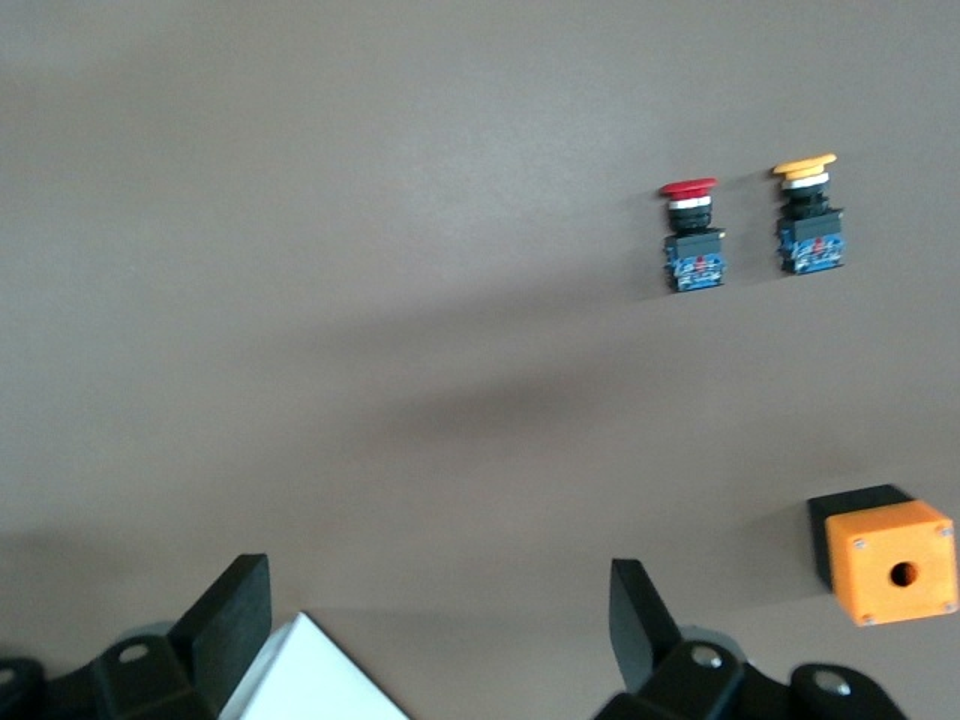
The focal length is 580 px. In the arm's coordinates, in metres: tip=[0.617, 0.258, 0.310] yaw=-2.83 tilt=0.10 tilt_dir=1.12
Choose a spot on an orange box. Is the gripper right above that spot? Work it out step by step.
Orange box: pixel (885, 560)
Where the gripper would land: (492, 363)
Offset right in the picture ≈ 0.293 m
Offset up in the picture ≈ -0.140 m
Picture right, in the arm's axes = (cos(yaw), sin(yaw)) = (cos(-2.83), sin(-2.83)) = (-0.952, -0.307)
Picture up, in the arm's axes = (-sin(yaw), cos(yaw)) = (0.307, -0.952)
Move = offset right * picture right + offset up * picture up = 0.293 * (-0.952, -0.307) + (-0.140) * (0.307, -0.952) = (-0.322, 0.043) m
New position = tip + move = (0.617, 0.258) + (-0.322, 0.043) = (0.295, 0.301) m
Distance to move = sqrt((-0.322)^2 + 0.043^2) = 0.325 m
Lined up (within 0.02 m)? 0.325 >= 0.02, so no
